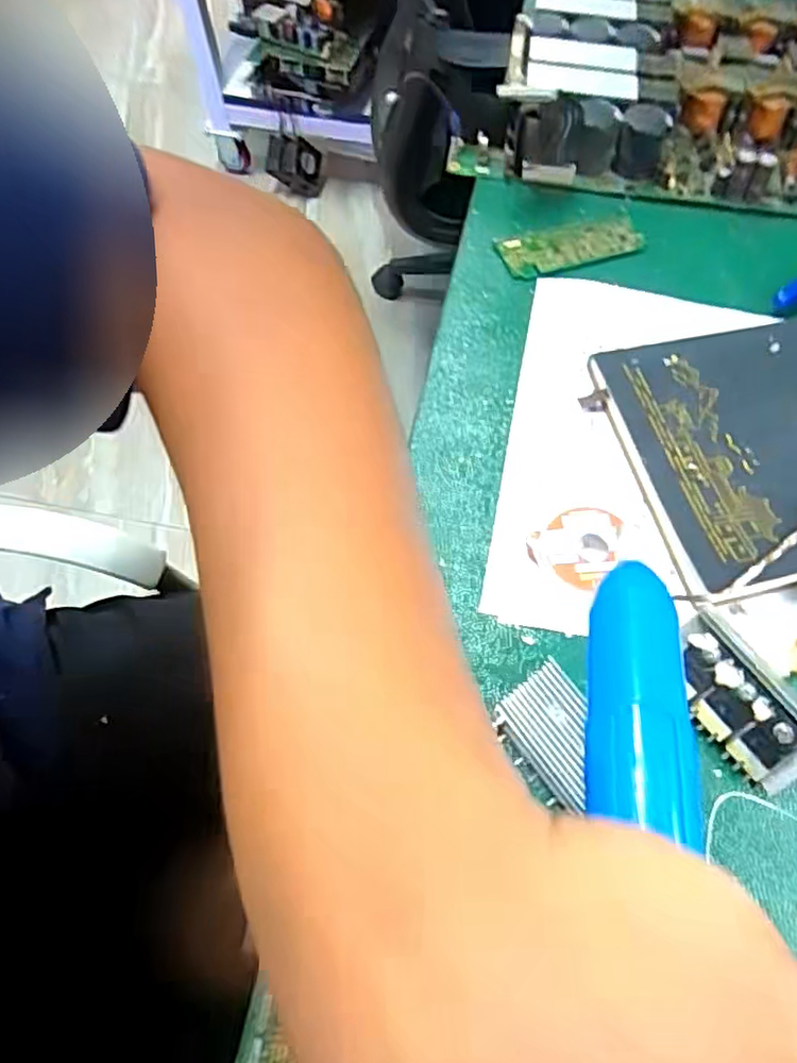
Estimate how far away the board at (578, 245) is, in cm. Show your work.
Endpoints: (502, 262), (642, 234)
True size ≈ 8.5 cm
Size in the image = sqrt((642 - 502)^2 + (262 - 234)^2) = 143 px
Focal length ≈ 670 px
Distance = focal length * true size / size in the image = 670 * 8.5 / 143 = 39.8 cm
